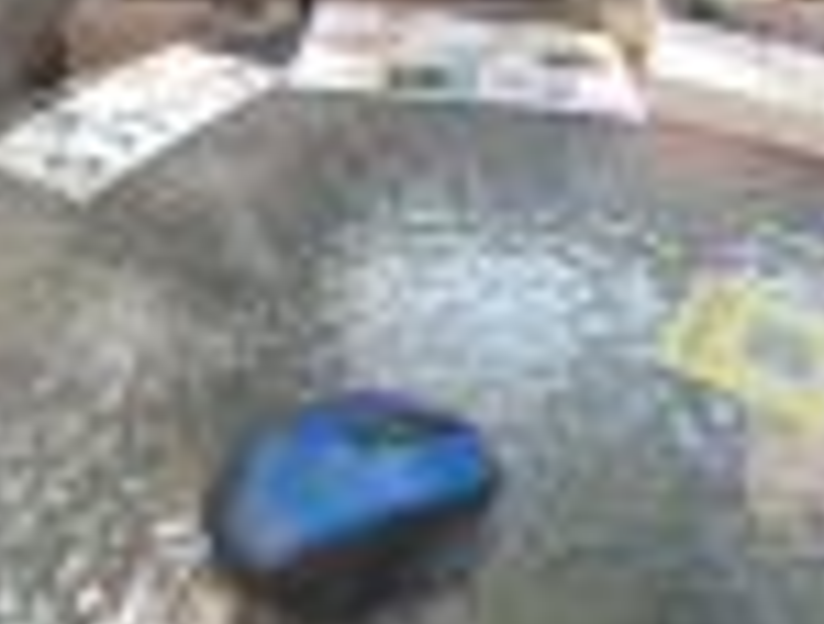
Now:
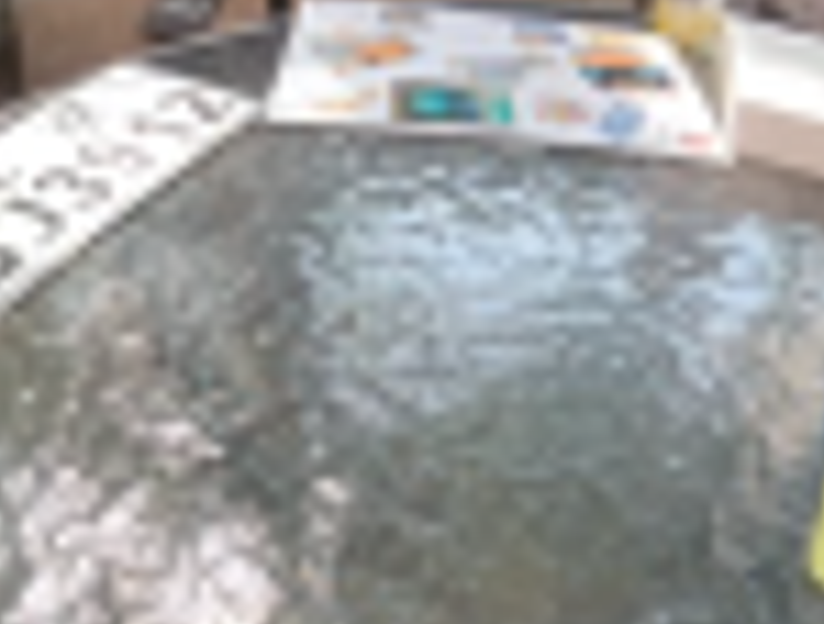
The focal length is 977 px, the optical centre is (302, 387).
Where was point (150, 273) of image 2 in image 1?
[200, 188]
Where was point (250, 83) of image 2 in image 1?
[277, 59]
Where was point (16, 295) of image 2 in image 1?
[102, 187]
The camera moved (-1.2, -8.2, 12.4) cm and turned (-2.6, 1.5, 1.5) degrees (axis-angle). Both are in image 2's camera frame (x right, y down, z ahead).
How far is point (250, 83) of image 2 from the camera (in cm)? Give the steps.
Same point in image 1: (277, 59)
Lens distortion: too large to triangulate
Depth by eye ≈ 44.3 cm
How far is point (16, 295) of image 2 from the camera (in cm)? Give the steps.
Same point in image 1: (102, 187)
Lens distortion: too large to triangulate
Depth by eye ≈ 32.7 cm
